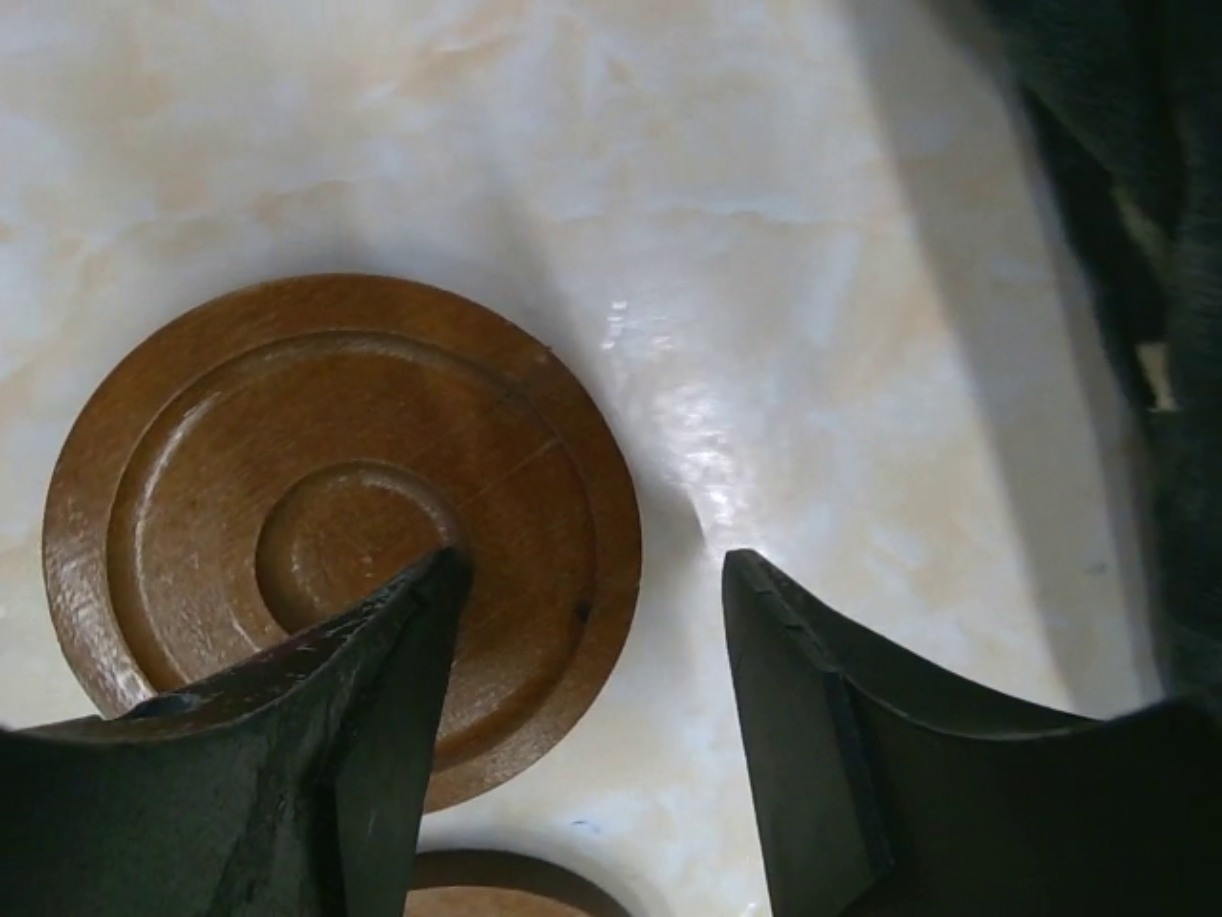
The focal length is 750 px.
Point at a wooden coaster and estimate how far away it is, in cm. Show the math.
Pixel: (316, 430)
Opposite edges: (67, 440), (633, 609)
Apparent span = sqrt((633 - 67)**2 + (609 - 440)**2) = 591 px
Real span ~ 10.6 cm
Depth = focal length * real span / apparent span = 750 * 10.6 / 591 = 13.5 cm
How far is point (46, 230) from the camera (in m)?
0.131
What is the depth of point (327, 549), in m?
0.144
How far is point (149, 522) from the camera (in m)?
0.133
